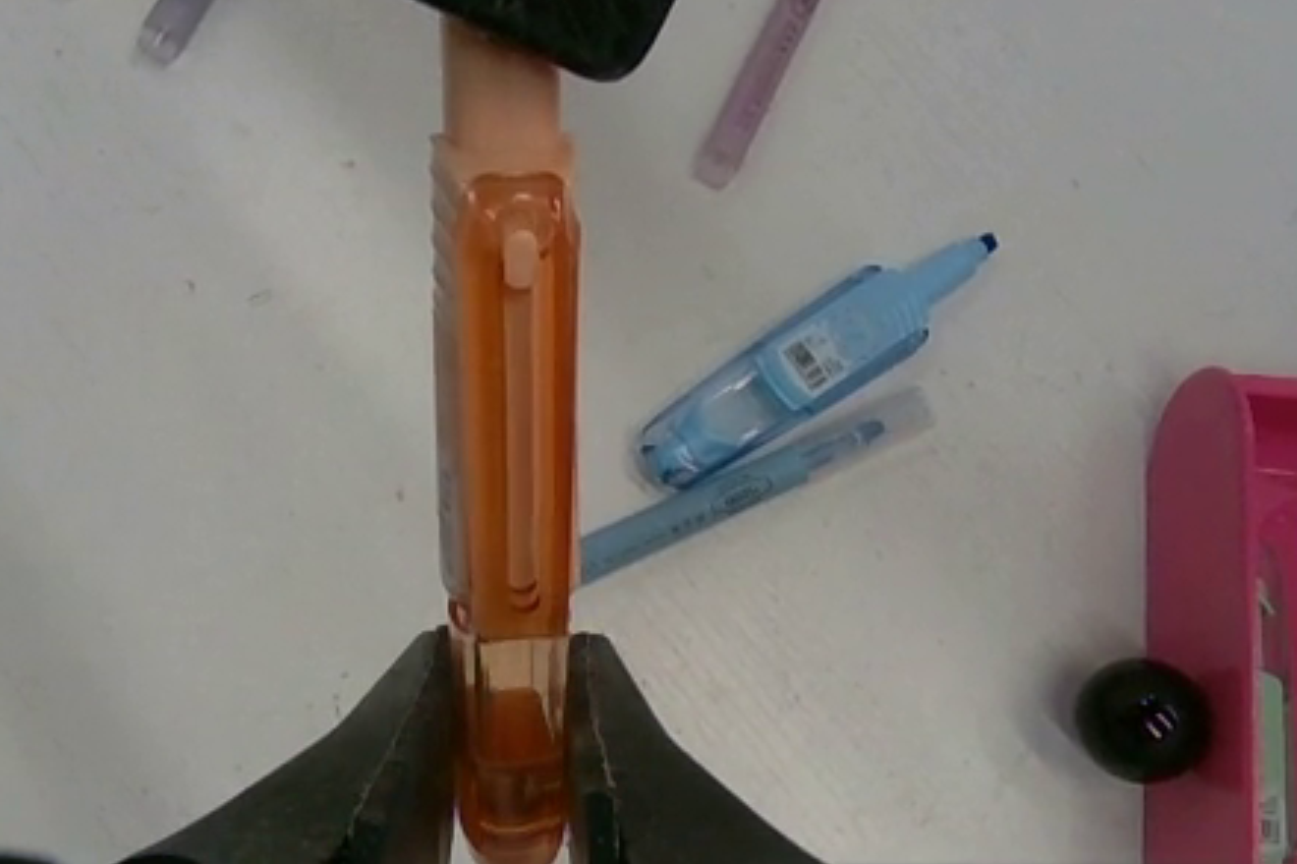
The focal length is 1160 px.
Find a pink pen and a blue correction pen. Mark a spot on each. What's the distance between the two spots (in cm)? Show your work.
Pink pen: pixel (788, 16), depth ≈ 32.7 cm
Blue correction pen: pixel (868, 322), depth ≈ 30.5 cm
Difference in the image plane ≈ 9.3 cm
Depth difference = 32.7 - 30.5 = 2.2 cm
Straight-line distance = √(difference in the image plane² + depth difference²) = √(9.3² + 2.2²) = 9.6 cm
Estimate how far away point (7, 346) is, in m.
0.307
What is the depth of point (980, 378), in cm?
31.8
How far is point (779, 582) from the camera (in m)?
0.306
